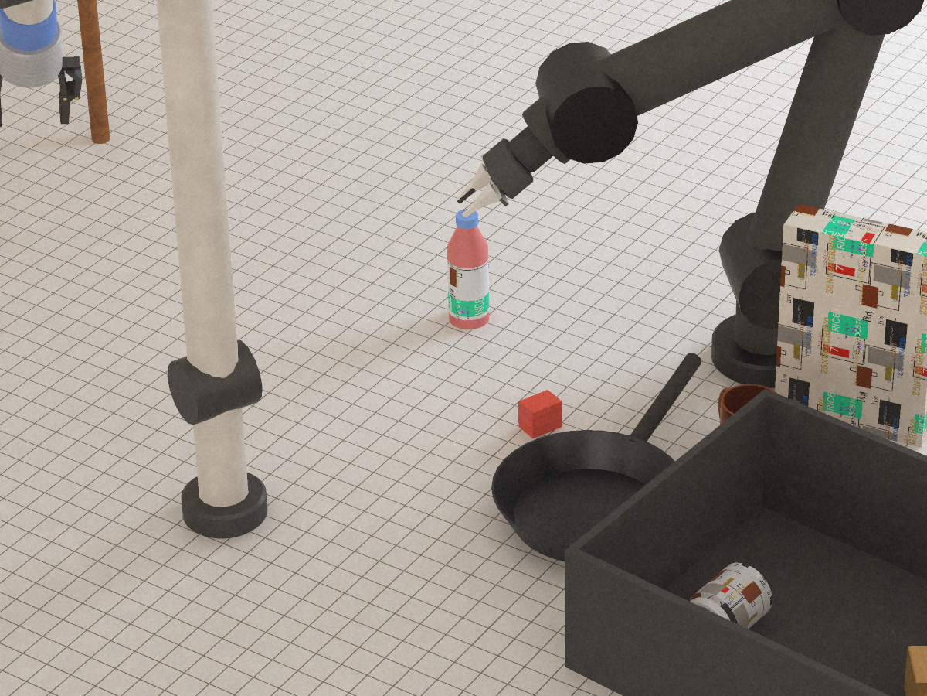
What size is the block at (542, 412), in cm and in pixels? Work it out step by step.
Physical size: about 6.0 cm
Edge pixels: (518, 422), (561, 405)
Size in the image = sqrt((561 - 518)^2 + (422 - 405)^2) = 46 px
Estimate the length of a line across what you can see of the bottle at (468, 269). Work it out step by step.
Physical size: about 5.5 cm
Edge pixels: (447, 269), (488, 269)
Size in the image = 488 - 447 = 41 px
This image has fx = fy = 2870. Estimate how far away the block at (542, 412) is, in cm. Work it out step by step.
Distance from the camera = focal length * physical size / size in the image = 2870 * 6.0 / 46 = 374.3 cm
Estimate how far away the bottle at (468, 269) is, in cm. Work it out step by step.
Distance from the camera = focal length * physical size / size in the image = 2870 * 5.5 / 41 = 385.0 cm
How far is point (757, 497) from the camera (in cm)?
353.9
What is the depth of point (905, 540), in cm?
342.6
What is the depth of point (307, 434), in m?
3.708
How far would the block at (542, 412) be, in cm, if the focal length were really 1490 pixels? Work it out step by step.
Distance from the camera = focal length * physical size / size in the image = 1490 * 6.0 / 46 = 194.3 cm
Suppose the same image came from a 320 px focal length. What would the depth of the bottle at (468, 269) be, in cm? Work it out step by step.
Distance from the camera = focal length * physical size / size in the image = 320 * 5.5 / 41 = 42.9 cm
